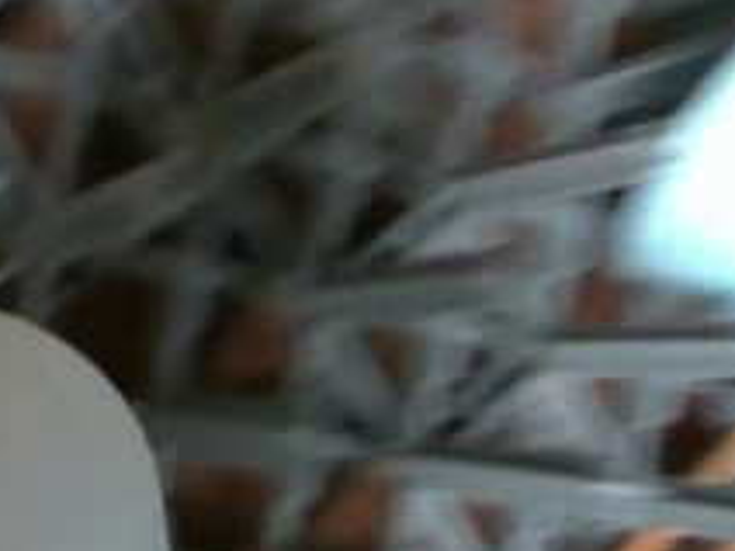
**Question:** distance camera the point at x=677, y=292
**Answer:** approximately 0.309m

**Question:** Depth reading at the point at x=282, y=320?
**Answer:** approximately 0.298m

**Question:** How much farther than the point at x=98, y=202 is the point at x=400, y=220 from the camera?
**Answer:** approximately 0.044m

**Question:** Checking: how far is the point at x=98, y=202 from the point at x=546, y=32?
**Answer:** approximately 0.152m

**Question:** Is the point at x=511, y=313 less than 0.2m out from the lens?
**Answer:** no

